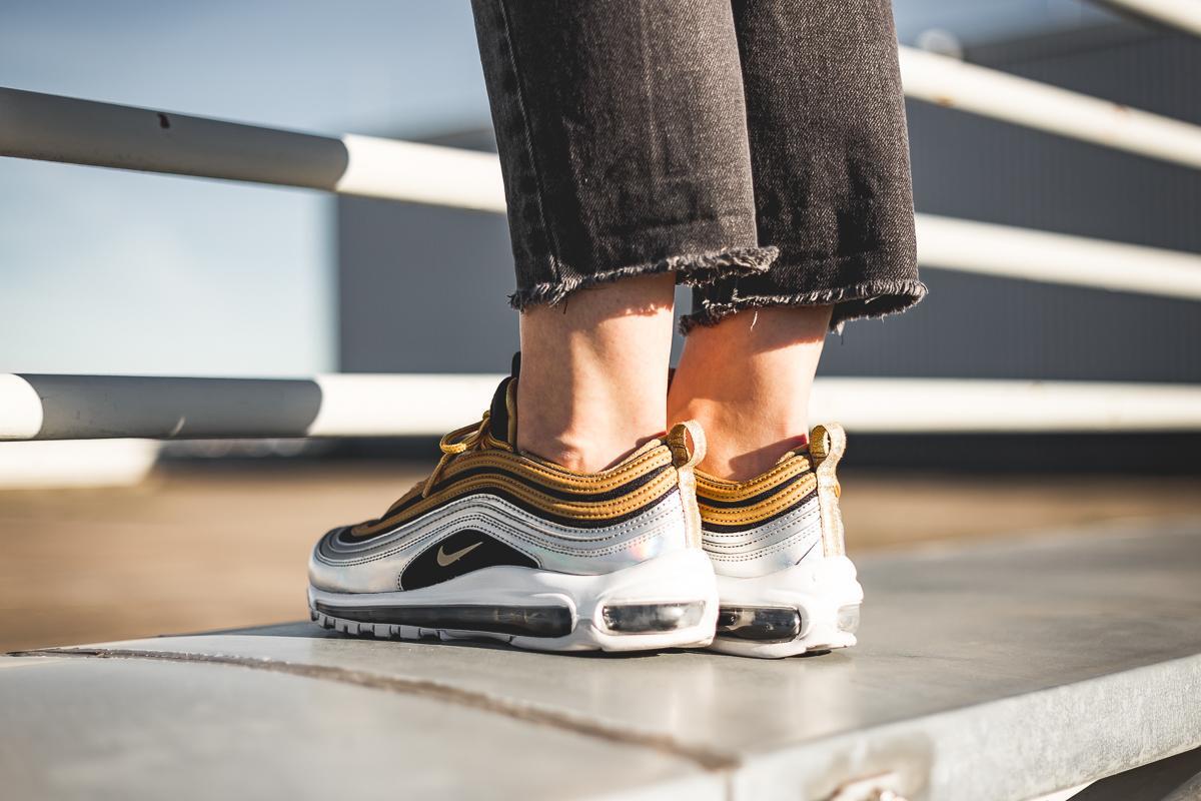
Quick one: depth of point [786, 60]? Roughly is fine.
The depth of point [786, 60] is 94 centimetres.
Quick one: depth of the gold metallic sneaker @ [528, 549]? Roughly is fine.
The depth of the gold metallic sneaker @ [528, 549] is 92 centimetres.
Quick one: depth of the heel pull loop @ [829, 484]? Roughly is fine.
The depth of the heel pull loop @ [829, 484] is 94 centimetres.
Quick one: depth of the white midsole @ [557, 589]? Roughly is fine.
The depth of the white midsole @ [557, 589] is 90 centimetres.
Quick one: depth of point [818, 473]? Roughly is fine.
The depth of point [818, 473] is 94 centimetres.
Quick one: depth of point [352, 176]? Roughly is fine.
The depth of point [352, 176] is 111 centimetres.
